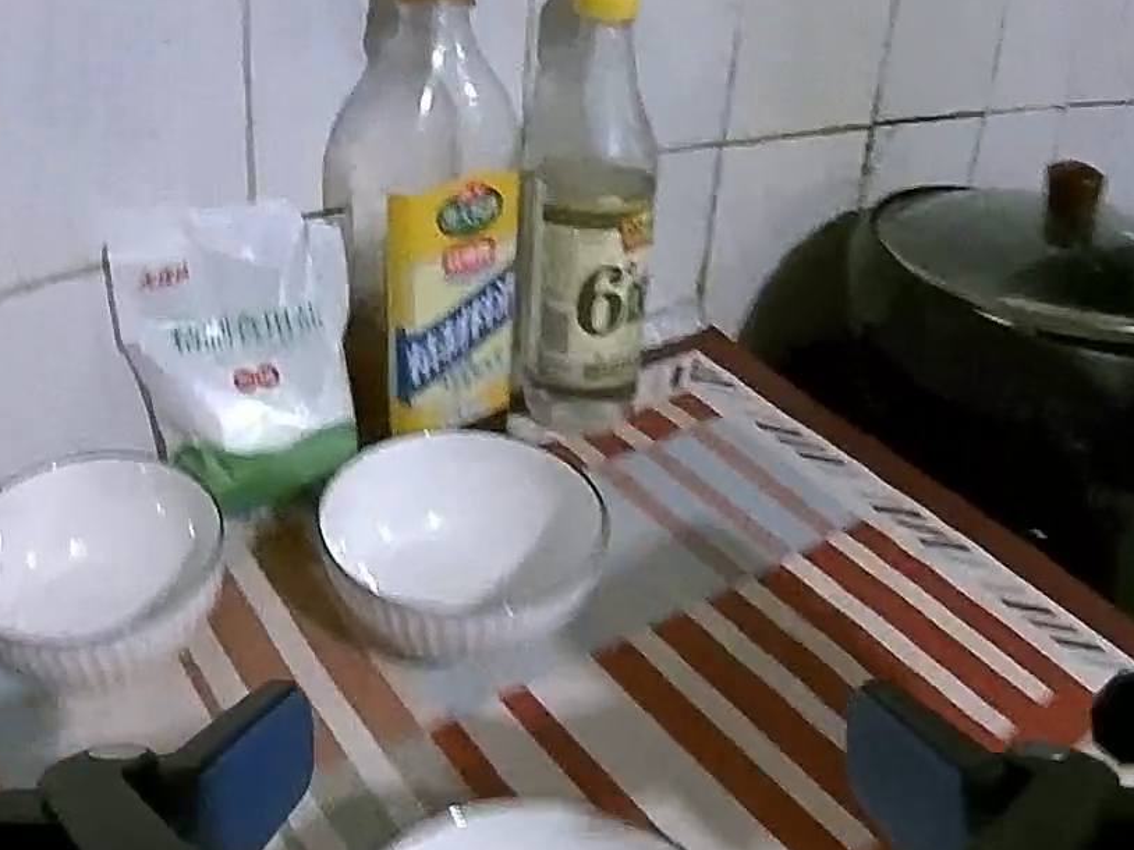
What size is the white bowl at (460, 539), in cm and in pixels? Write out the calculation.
Physical span ≈ 11.8 cm
Edges: (326, 565), (608, 518)
Apparent span = sqrt((608 - 326)^2 + (565 - 518)^2) = 286 px
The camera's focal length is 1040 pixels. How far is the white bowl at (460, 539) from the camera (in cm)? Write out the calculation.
Depth = focal length * physical span / apparent span = 1040 * 11.8 / 286 = 42.9 cm
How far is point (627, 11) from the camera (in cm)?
47.1
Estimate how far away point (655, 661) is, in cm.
44.1
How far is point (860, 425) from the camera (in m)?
0.636
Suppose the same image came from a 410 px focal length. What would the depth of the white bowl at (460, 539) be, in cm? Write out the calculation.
Depth = focal length * physical span / apparent span = 410 * 11.8 / 286 = 16.9 cm
